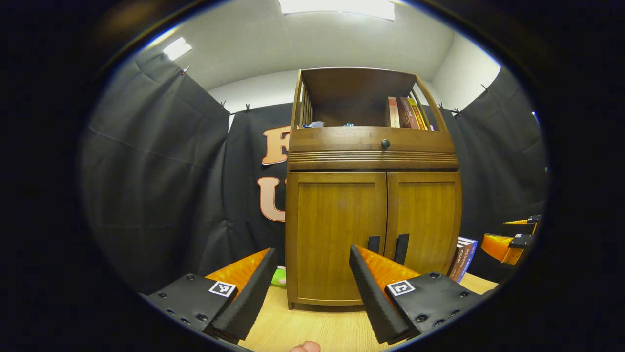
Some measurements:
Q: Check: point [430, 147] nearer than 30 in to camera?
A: yes
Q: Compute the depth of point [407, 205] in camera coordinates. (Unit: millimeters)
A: approx. 388 mm
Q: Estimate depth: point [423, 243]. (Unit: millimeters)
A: approx. 355 mm
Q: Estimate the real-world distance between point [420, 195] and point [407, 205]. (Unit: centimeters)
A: approx. 5.7 cm
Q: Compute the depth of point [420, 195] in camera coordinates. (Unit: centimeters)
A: approx. 38.7 cm
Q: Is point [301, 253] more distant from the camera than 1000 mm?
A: no
